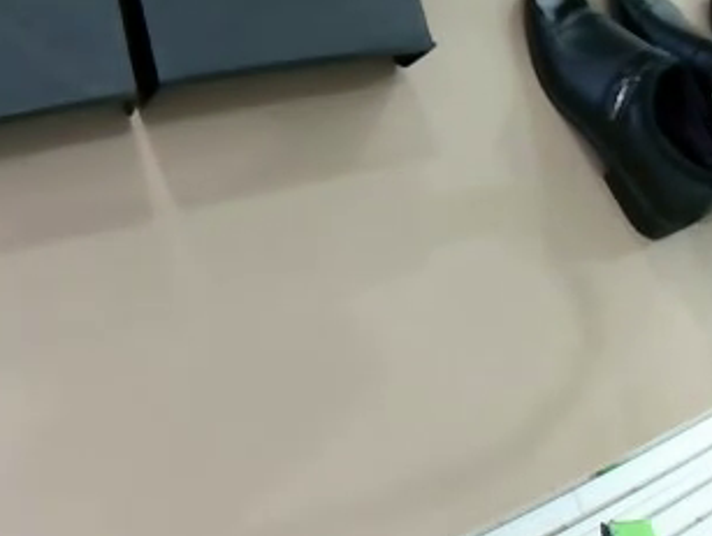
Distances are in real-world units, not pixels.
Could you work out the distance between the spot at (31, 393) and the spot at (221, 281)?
Just about 14.8 cm.

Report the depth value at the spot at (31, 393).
49.5 cm or so.

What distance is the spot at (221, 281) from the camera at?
Close to 56.3 cm.

